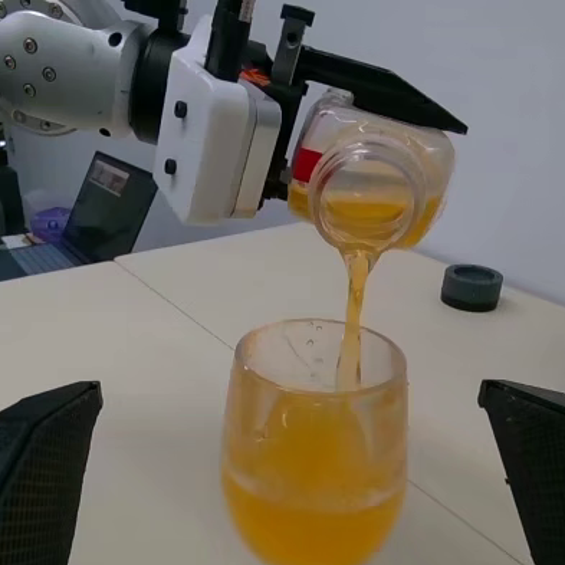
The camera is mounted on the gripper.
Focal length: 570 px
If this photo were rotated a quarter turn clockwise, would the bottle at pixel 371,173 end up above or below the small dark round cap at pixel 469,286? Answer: above
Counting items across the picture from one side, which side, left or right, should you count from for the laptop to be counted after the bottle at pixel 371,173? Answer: right
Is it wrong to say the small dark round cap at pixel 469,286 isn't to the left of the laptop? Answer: no
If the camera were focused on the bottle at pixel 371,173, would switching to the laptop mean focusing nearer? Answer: no
